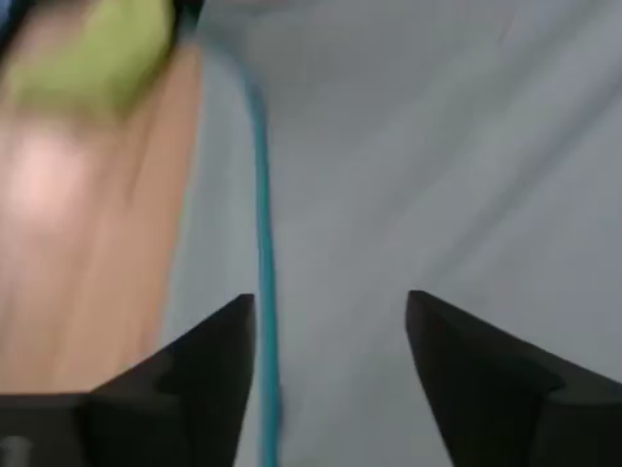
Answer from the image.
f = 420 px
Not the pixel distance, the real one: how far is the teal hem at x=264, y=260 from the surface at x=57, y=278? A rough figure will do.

5 inches

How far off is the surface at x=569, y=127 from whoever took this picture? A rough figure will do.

7 inches

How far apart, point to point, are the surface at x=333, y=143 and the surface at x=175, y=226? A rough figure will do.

4 inches

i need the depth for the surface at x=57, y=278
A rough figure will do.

10 inches

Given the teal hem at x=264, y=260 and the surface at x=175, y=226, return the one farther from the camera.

The surface at x=175, y=226

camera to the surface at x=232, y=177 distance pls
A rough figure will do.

9 inches

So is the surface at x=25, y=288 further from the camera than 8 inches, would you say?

Yes

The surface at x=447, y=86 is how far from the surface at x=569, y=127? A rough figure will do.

2 inches

